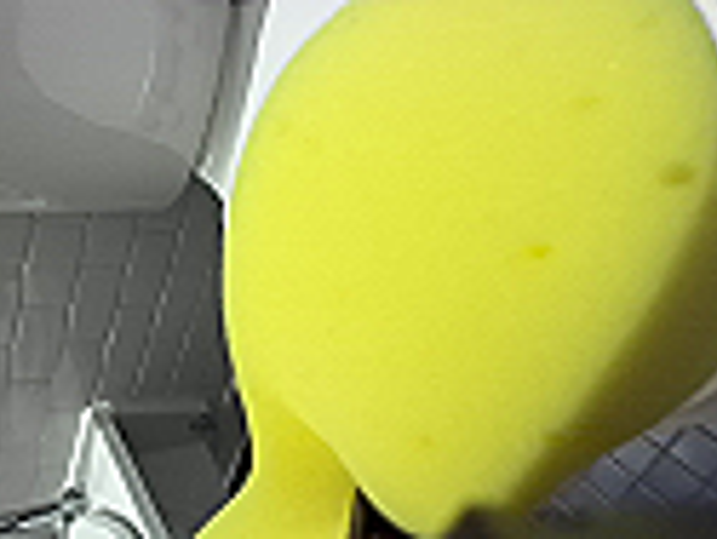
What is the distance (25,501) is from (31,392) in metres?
0.293

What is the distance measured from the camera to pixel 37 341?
2.732ft

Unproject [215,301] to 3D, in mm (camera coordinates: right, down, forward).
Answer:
(-304, 67, 1037)

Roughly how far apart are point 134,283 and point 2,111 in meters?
0.447

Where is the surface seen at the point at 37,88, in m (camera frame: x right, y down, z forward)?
(-0.345, -0.194, 0.511)

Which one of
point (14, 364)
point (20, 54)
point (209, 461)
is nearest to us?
point (20, 54)

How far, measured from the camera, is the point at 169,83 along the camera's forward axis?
1.896 feet

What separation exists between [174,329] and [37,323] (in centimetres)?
26.1

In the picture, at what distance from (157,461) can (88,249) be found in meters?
0.536

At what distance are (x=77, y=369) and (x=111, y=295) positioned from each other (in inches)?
6.66

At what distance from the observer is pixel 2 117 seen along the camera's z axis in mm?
505

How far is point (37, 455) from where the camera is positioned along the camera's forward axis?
949 mm

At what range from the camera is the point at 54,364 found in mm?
876

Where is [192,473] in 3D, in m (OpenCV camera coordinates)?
(-0.380, 0.465, 1.109)

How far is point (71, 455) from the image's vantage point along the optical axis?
100.1 cm

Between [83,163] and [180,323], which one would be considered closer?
[83,163]

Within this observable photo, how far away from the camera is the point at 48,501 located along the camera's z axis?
3.338 feet

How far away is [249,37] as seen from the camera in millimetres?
585

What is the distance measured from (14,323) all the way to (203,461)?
54.7 cm

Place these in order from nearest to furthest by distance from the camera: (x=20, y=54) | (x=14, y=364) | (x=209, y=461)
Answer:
1. (x=20, y=54)
2. (x=14, y=364)
3. (x=209, y=461)

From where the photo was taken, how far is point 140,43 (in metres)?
0.545
